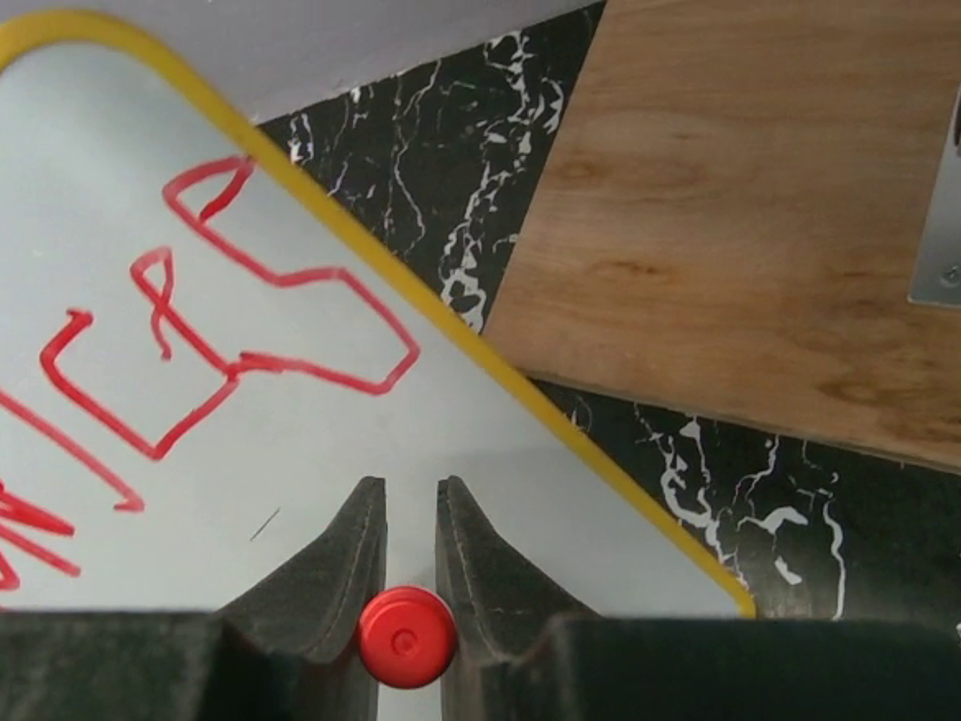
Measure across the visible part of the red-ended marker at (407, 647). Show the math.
Actual size ≈ 1.2 cm
Endpoints: (407, 587), (407, 687)
Size in pixels = 687 − 587 = 100 px
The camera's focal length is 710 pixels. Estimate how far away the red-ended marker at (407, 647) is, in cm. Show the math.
Depth = focal length × actual size ÷ size in pixels = 710 × 1.2 ÷ 100 = 8.5 cm
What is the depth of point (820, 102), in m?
0.313
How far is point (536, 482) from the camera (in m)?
0.202
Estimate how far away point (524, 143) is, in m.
0.397
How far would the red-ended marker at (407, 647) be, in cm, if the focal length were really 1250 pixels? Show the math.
Depth = focal length × actual size ÷ size in pixels = 1250 × 1.2 ÷ 100 = 15.0 cm
